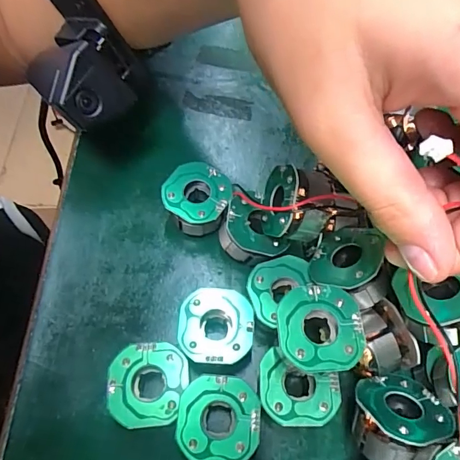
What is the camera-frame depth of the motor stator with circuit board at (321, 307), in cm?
15.9
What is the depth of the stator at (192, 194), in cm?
20.6
